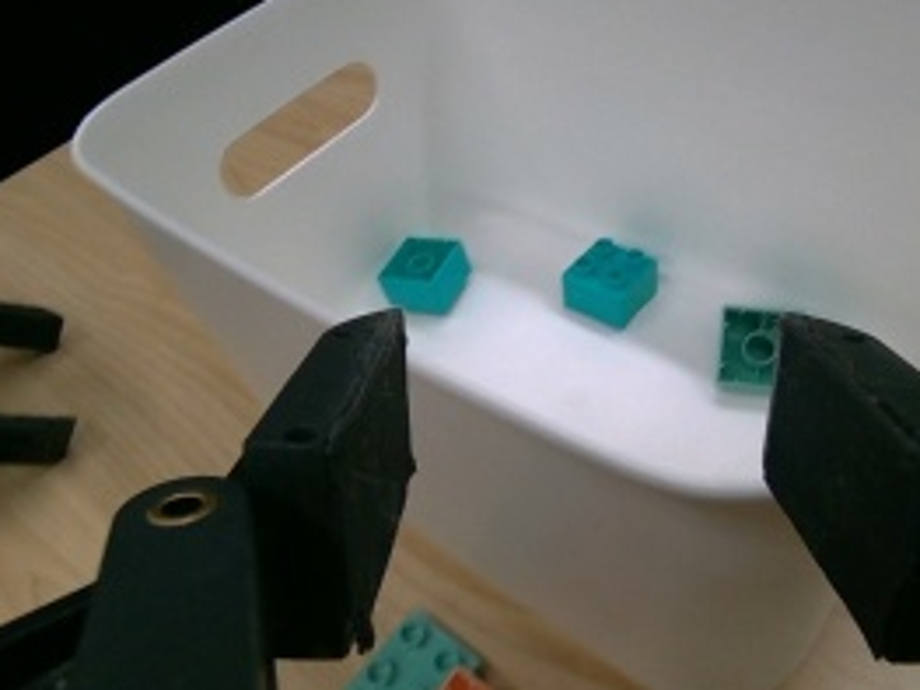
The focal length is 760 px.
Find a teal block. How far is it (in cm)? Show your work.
Location: (613, 271)
Opposite edges: (571, 265), (648, 298)
Apparent size = sqrt((648 - 571)^2 + (298 - 265)^2) = 84 px
Actual size: about 3.7 cm
Depth = focal length * actual size / apparent size = 760 * 3.7 / 84 = 33.5 cm
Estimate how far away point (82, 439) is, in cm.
35.5
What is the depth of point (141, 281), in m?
0.427
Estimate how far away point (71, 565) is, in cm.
31.0
